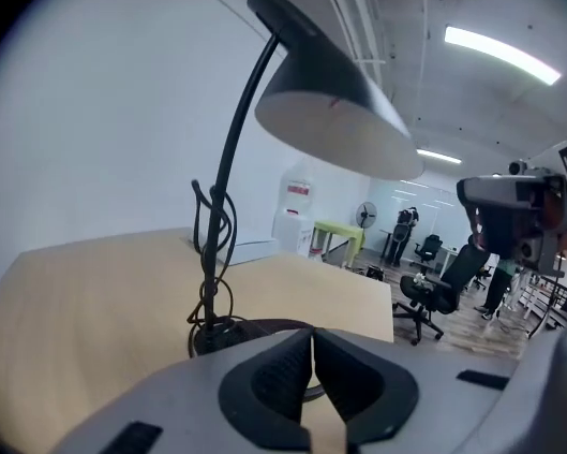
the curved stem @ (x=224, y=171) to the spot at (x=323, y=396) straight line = 284 mm
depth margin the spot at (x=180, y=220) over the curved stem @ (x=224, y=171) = 677 mm
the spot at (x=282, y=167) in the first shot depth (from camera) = 1446 mm
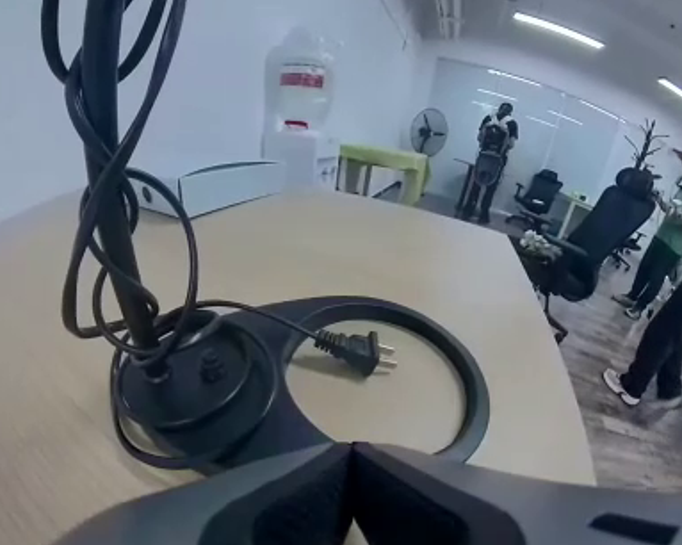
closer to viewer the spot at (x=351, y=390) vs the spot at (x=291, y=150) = the spot at (x=351, y=390)
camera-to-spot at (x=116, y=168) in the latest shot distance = 66 mm
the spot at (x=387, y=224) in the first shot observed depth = 4039 mm
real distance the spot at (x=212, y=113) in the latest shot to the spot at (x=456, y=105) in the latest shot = 4277 mm
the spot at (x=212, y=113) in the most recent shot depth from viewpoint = 915 mm
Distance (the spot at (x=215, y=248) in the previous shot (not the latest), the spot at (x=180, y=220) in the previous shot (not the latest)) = 829 mm
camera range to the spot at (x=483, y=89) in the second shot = 3585 mm
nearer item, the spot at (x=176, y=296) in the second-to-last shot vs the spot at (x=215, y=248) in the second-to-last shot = the spot at (x=215, y=248) in the second-to-last shot
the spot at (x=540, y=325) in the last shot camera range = 238 mm
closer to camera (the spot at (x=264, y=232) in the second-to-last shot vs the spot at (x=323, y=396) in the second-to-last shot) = the spot at (x=323, y=396) in the second-to-last shot
